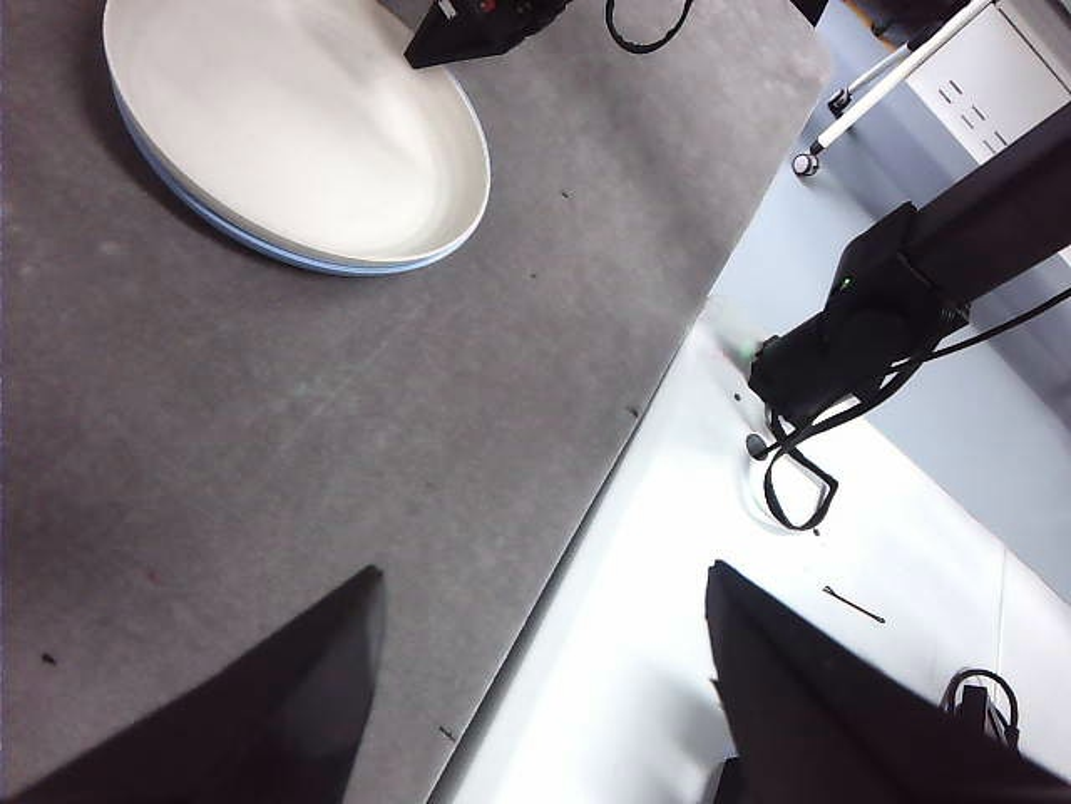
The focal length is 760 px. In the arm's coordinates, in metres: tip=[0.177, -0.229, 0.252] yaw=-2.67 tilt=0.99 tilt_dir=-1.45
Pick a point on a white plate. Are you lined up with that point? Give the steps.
White plate: at (285, 116)
Where the gripper would land, going straight down: (280, 751)
Gap right in the picture ≈ -0.057 m
Gap up in the picture ≈ 0.312 m
Picture right, in the arm's axes = (cos(yaw), sin(yaw)) = (cos(-2.67), sin(-2.67)) = (-0.891, -0.454)
Picture up, in the arm's axes = (-sin(yaw), cos(yaw)) = (0.454, -0.891)
Move = gap right · picture right + gap up · picture up = -0.057 · (-0.891, -0.454) + 0.312 · (0.454, -0.891) = (0.192, -0.252) m
New position = tip + move = (0.177, -0.229) + (0.192, -0.252) = (0.369, -0.481) m
Distance to move = √(0.192² + (-0.252)²) = 0.317 m
Lined up (within 0.02 m)? 0.317 ≥ 0.02, so no
